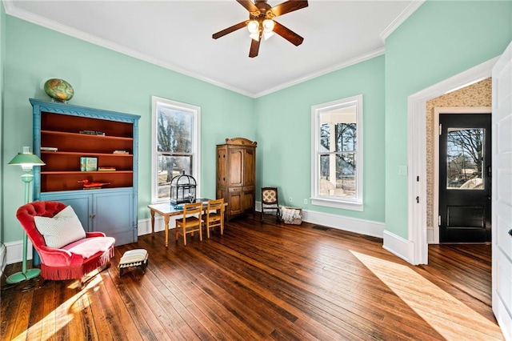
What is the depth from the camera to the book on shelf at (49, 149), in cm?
281.5
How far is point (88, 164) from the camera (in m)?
3.19
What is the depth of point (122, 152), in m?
3.39
